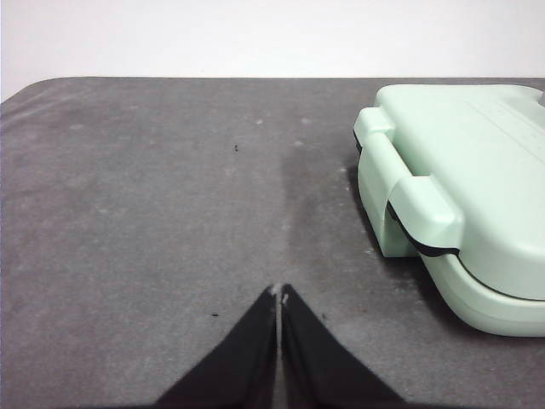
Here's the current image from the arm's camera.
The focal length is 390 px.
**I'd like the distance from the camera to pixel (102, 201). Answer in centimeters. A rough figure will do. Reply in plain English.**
Along the camera's viewing axis, pixel (102, 201) is 36 centimeters out.

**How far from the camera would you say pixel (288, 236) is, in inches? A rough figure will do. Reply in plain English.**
The distance between the lens and pixel (288, 236) is 13 inches.

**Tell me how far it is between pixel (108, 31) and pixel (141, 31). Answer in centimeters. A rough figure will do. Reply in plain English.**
As the crow flies, pixel (108, 31) to pixel (141, 31) is 5 centimeters.

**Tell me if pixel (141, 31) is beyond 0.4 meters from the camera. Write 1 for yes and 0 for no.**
1

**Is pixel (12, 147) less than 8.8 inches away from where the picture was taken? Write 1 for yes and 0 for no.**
0

